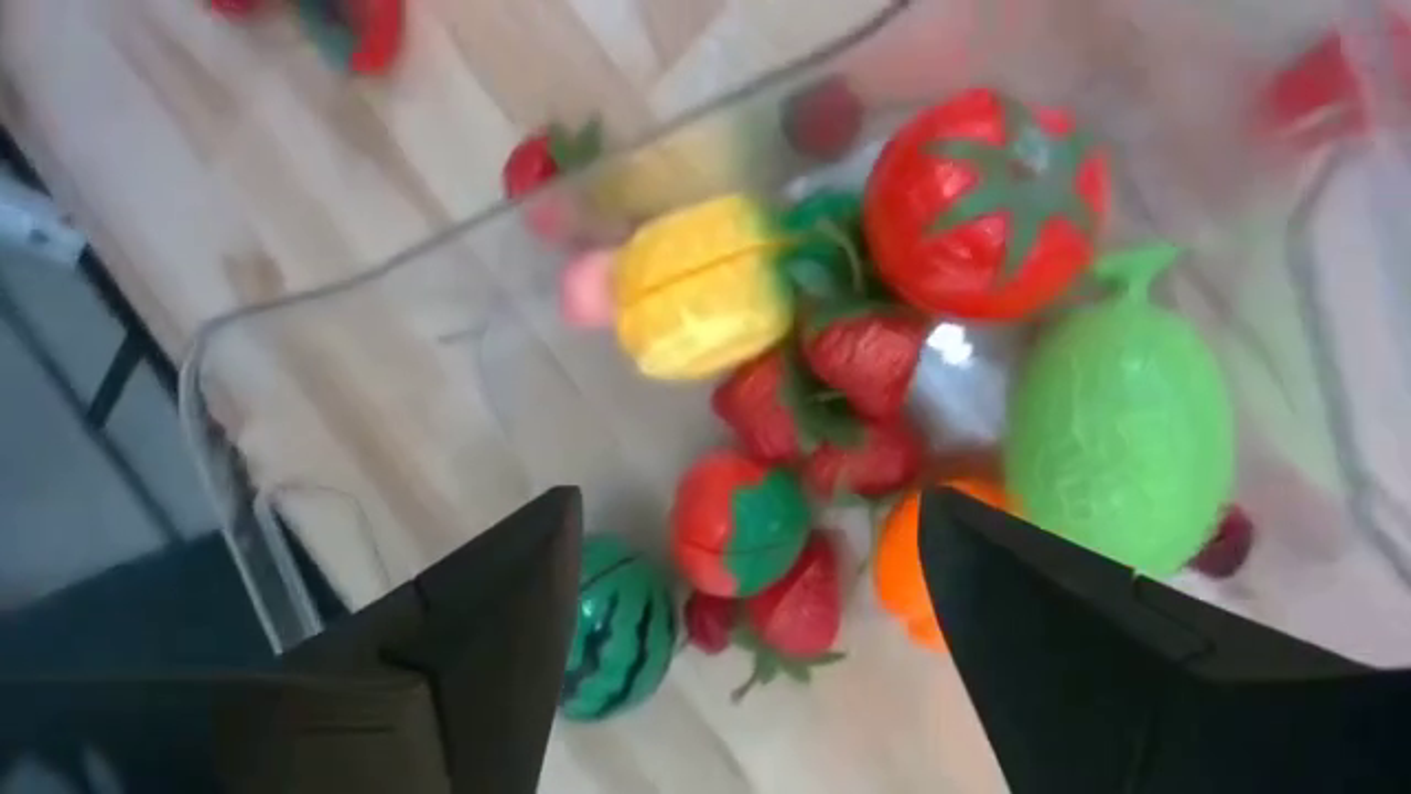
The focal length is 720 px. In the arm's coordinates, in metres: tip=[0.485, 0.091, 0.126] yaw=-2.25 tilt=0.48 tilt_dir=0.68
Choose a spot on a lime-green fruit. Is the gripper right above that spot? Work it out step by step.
Lime-green fruit: pixel (1123, 431)
Where the gripper would land: (902, 382)
Error right in the image ≈ 0.052 m
Error up in the image ≈ -0.003 m
Image right, in the arm's axes = (cos(yaw), sin(yaw)) = (cos(-2.25), sin(-2.25)) = (-0.628, -0.778)
Image up, in the arm's axes = (-sin(yaw), cos(yaw)) = (0.778, -0.628)
Move = error right · image right + error up · image up = 0.052 · (-0.628, -0.778) + (-0.003) · (0.778, -0.628) = (-0.035, -0.039) m
Target = tip + move = (0.485, 0.091) + (-0.035, -0.039) = (0.450, 0.052) m
Length of the move = √((-0.035)² + (-0.039)²) = 0.052 m
Lined up (within 0.02 m)? 0.052 ≥ 0.02, so no
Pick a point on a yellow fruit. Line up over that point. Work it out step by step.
Yellow fruit: pixel (699, 283)
Where the gripper would land: (902, 382)
Error right in the image ≈ -0.053 m
Error up in the image ≈ 0.024 m
Image right, in the arm's axes = (cos(yaw), sin(yaw)) = (cos(-2.25), sin(-2.25)) = (-0.628, -0.778)
Image up, in the arm's axes = (-sin(yaw), cos(yaw)) = (0.778, -0.628)
Move = error right · image right + error up · image up = -0.053 · (-0.628, -0.778) + 0.024 · (0.778, -0.628) = (0.052, 0.026) m
Target = tip + move = (0.485, 0.091) + (0.052, 0.026) = (0.537, 0.117) m
Length of the move = √(0.052² + 0.026²) = 0.058 m
Lined up already (within 0.02 m)? 0.058 ≥ 0.02, so no
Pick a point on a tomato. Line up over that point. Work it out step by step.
Tomato: pixel (982, 201)
Where the gripper would land: (902, 382)
Error right in the image ≈ 0.017 m
Error up in the image ≈ 0.046 m
Image right, in the arm's axes = (cos(yaw), sin(yaw)) = (cos(-2.25), sin(-2.25)) = (-0.628, -0.778)
Image up, in the arm's axes = (-sin(yaw), cos(yaw)) = (0.778, -0.628)
Move = error right · image right + error up · image up = 0.017 · (-0.628, -0.778) + 0.046 · (0.778, -0.628) = (0.025, -0.042) m
Target = tip + move = (0.485, 0.091) + (0.025, -0.042) = (0.510, 0.049) m
Length of the move = √(0.025² + (-0.042)²) = 0.049 m
Lined up already (within 0.02 m)? 0.049 ≥ 0.02, so no
